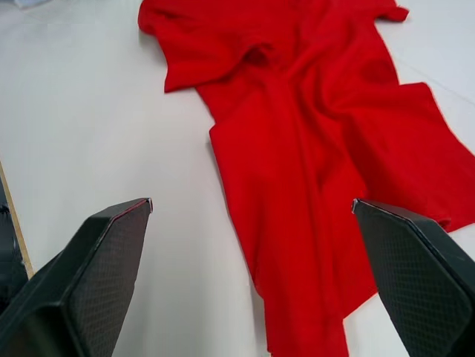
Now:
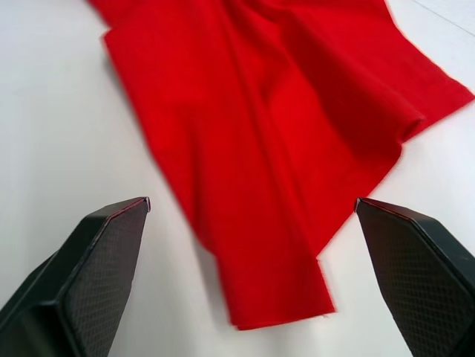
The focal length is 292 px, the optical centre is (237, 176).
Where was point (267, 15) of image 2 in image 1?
[332, 115]
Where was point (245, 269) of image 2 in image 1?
[283, 315]
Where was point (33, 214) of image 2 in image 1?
[148, 246]
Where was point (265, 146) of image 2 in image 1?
[313, 224]
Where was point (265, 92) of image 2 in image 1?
[321, 179]
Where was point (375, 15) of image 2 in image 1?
[429, 119]
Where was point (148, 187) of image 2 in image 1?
[224, 240]
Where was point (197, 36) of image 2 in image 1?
[275, 130]
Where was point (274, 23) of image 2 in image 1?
[337, 122]
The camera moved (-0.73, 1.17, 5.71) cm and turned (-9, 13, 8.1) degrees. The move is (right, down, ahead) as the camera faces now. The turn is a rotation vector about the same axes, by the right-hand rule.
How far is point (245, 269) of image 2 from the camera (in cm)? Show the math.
In image 1: (283, 315)
Lens distortion: small
Corrected for the turn = (283, 315) rotated by (9, -13, -8.1) degrees = (230, 258)
Shift in x = 230 − 245 = -15 px
Pixels from centre = 230 − 237 = -7 px
Depth = (focal length × move right − pixels from centre × move ahead) ÷ shift = (292 × (-0.73) − (-7) × 5.71) ÷ (-15) = (-213.16 − (-39.97)) ÷ (-15) = -173.19 ÷ (-15) = 11.5 cm
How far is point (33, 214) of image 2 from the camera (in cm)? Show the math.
In image 1: (148, 246)
Lens distortion: small
Corrected for the turn = (148, 246) rotated by (9, -13, -8.1) degrees = (82, 221)
Shift in x = 82 − 33 = 49 px
Pixels from centre = 82 − 237 = -155 px
Depth = (focal length × move right − pixels from centre × move ahead) ÷ shift = (292 × (-0.73) − (-155) × 5.71) ÷ 49 = (-213.16 − (-885.05)) ÷ 49 = 671.89 ÷ 49 = 13.7 cm
